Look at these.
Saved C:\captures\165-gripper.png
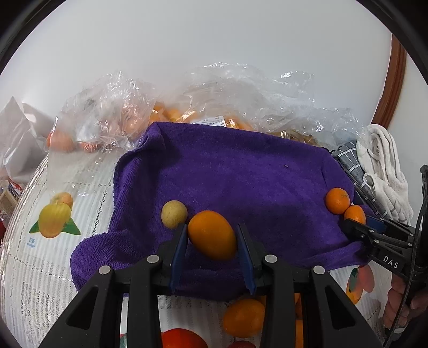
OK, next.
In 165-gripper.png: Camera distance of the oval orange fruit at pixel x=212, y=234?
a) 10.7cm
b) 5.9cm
a
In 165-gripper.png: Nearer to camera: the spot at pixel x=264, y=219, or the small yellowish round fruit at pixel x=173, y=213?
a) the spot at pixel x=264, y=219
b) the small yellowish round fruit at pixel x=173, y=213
b
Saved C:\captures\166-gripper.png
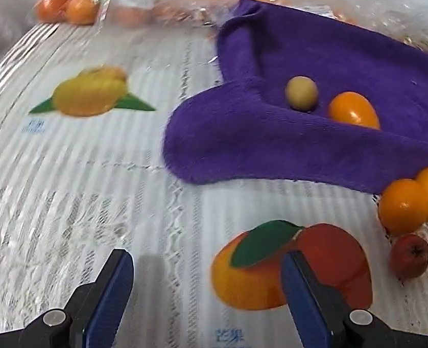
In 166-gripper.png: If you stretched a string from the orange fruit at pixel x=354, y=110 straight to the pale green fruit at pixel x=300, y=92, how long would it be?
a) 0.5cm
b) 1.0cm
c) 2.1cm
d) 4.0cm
d
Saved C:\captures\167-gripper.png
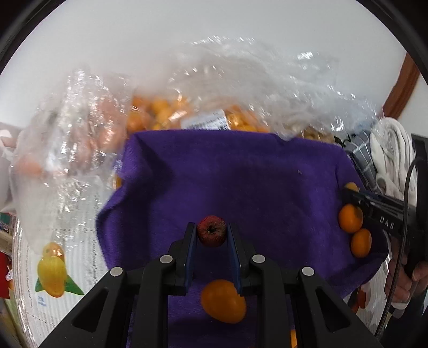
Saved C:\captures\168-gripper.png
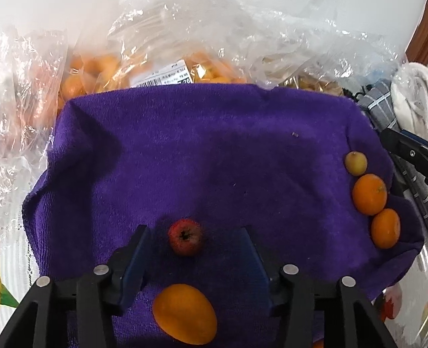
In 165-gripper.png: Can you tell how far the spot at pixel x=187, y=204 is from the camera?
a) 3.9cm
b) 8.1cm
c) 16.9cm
c
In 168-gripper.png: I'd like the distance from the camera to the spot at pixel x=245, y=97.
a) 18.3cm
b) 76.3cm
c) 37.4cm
a
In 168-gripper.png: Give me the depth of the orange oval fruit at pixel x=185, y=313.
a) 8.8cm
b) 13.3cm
a
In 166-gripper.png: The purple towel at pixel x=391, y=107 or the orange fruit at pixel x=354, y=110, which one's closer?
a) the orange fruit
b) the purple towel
a
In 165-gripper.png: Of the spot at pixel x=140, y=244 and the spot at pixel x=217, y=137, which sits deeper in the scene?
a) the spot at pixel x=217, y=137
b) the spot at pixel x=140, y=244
a
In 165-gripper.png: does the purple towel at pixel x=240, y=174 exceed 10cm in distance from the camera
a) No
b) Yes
b
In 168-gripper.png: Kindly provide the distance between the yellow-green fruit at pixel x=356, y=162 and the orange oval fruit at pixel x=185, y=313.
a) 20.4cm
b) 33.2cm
a
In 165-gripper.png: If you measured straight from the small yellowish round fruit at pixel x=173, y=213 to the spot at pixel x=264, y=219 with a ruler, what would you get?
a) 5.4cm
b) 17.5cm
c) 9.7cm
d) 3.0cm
c
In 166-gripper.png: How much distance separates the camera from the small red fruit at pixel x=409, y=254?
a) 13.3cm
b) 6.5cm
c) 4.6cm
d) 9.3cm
a
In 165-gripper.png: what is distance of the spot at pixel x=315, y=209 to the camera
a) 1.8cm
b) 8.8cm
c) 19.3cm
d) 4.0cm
c
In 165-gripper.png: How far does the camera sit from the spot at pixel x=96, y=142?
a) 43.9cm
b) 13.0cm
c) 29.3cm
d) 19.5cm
d
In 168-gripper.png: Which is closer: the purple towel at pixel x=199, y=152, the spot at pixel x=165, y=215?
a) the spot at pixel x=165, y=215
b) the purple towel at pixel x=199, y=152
a
